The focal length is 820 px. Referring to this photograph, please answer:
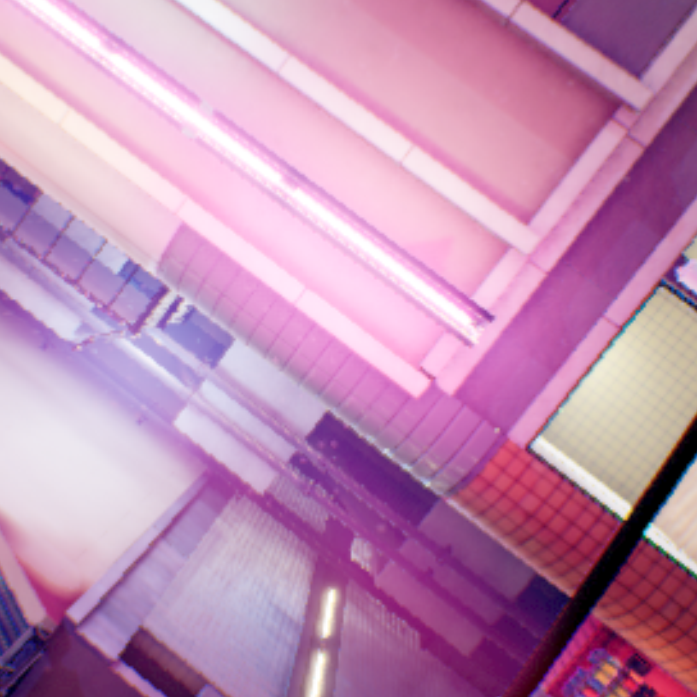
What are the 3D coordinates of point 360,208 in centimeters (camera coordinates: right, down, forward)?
(10, -166, 959)

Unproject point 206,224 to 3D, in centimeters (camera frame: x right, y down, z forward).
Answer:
(-168, -146, 936)

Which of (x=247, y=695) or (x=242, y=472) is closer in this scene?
(x=247, y=695)

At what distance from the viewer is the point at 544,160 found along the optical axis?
9472mm

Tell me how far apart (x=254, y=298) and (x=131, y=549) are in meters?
4.45

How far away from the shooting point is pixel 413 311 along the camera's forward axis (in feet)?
31.7

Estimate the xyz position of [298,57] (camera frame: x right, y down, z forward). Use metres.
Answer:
(-0.62, -3.44, 9.48)

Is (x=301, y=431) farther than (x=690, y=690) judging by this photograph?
Yes

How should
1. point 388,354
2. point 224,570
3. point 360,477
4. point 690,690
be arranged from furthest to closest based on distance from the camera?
point 360,477 > point 224,570 > point 690,690 > point 388,354

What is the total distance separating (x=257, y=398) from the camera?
48.8 ft

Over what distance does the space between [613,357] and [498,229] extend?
874 centimetres

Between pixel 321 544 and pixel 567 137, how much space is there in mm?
10115

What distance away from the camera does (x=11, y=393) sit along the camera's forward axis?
13599 mm

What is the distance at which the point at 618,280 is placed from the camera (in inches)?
377

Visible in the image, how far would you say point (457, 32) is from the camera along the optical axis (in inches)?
370

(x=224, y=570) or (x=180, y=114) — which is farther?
(x=224, y=570)

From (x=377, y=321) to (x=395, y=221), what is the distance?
119cm

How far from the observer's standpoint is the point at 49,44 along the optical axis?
31.4ft

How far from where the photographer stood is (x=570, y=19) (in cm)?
917

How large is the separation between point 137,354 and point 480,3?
8.49 metres

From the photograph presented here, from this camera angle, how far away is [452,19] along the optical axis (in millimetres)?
9384

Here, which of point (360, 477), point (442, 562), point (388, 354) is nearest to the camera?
point (388, 354)

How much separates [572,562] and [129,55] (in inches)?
294
